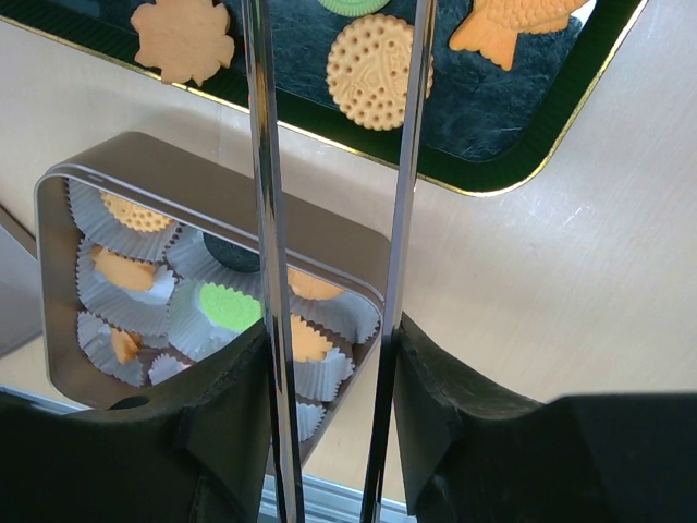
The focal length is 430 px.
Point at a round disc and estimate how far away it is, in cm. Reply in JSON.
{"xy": [379, 57], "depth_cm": 18.5}
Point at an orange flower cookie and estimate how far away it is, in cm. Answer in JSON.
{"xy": [183, 38], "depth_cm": 18.8}
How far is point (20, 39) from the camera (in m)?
0.22
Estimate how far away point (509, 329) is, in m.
0.27
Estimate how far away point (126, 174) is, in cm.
20.4
